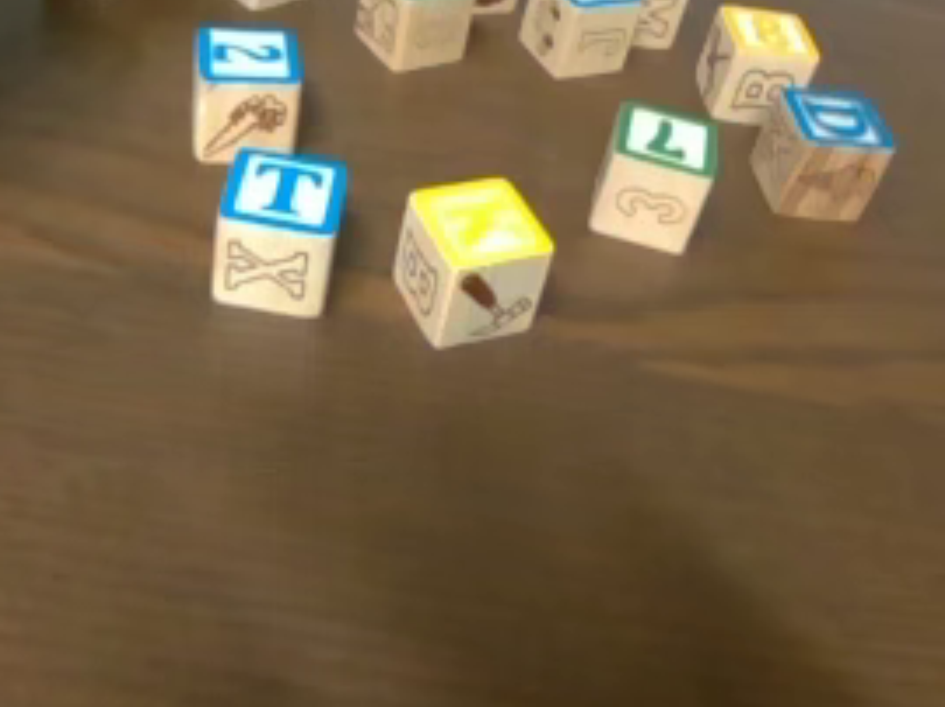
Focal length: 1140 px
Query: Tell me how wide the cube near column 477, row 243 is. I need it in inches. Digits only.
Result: 1.7
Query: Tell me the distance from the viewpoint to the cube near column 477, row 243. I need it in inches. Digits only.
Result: 11.2
